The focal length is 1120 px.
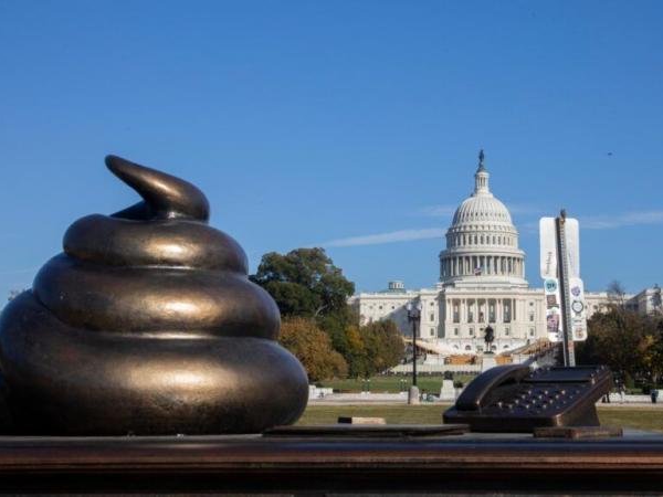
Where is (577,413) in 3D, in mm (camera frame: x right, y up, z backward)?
(1341, -901, -6121)

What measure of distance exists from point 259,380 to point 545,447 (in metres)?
2.09

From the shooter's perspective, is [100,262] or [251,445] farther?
[100,262]

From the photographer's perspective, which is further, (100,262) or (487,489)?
(100,262)

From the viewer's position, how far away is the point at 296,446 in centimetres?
528

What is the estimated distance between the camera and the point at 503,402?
6.37 metres

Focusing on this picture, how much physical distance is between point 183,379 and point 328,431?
964mm

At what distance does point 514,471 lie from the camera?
502 cm

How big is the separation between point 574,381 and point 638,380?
64.7 meters

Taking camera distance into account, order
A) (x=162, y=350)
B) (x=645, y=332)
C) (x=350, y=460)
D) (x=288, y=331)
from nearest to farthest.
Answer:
1. (x=350, y=460)
2. (x=162, y=350)
3. (x=288, y=331)
4. (x=645, y=332)

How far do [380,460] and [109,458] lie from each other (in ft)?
4.09

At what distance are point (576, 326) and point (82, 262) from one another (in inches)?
432

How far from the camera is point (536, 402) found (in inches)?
244

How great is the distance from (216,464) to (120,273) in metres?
2.02

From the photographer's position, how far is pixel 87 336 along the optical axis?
6.49 metres

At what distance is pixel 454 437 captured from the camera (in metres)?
5.75

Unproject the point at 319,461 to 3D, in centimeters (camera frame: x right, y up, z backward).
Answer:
(-5, -96, -509)

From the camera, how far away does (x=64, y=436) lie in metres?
6.36

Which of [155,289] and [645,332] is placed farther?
[645,332]

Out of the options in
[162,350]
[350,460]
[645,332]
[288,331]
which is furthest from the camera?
[645,332]

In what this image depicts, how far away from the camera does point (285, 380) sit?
6918mm

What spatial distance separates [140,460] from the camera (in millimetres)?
5145

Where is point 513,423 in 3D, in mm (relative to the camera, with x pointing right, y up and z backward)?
(988, -952, -6102)
